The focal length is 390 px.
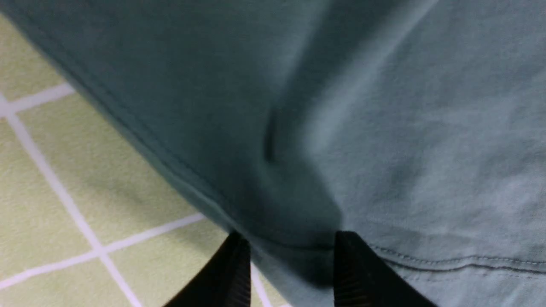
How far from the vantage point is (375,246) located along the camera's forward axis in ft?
0.443

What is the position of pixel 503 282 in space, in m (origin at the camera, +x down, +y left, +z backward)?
(0.047, -0.084, -0.148)

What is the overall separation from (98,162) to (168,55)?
0.119ft

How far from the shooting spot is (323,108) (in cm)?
10.8

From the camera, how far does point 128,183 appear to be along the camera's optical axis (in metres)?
0.112

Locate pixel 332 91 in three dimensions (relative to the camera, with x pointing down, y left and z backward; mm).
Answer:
(-19, -14, -106)

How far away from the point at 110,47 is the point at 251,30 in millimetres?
35

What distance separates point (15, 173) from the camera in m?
0.107

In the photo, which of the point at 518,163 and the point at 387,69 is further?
the point at 518,163

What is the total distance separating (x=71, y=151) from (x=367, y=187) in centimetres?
8.8

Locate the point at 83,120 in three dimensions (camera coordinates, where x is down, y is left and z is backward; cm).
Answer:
(-1.1, 5.2, -10.3)

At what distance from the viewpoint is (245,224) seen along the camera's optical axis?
0.121 metres

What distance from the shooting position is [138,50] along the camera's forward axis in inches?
3.86

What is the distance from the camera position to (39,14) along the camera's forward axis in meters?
0.091

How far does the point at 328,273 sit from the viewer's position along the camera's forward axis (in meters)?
0.133

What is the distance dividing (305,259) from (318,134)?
44 millimetres

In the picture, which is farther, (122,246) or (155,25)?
(122,246)

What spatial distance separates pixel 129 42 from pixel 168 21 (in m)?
0.011

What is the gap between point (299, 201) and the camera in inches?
4.76

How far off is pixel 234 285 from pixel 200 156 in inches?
1.55
